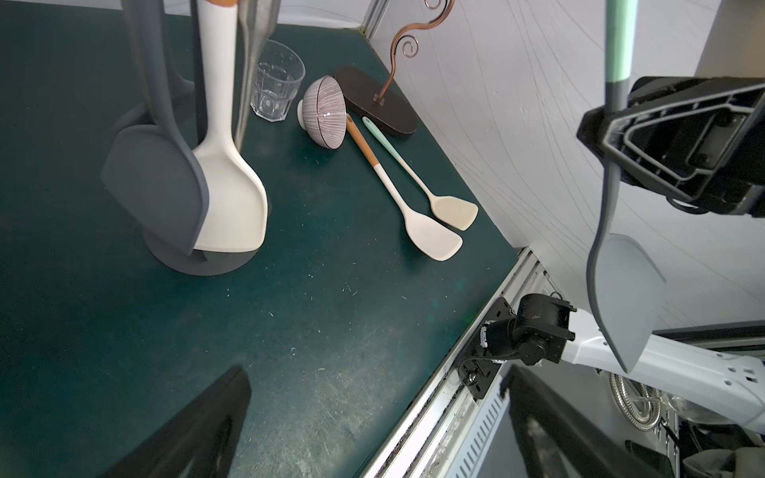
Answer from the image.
- nearer jaws the grey spatula seen at 157,186 vs the ribbed bowl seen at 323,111: grey spatula
- lateral correction for the cream spatula seen at 232,198: left
- the cream spatula seen at 232,198 range from camera (centimeters): 23.7
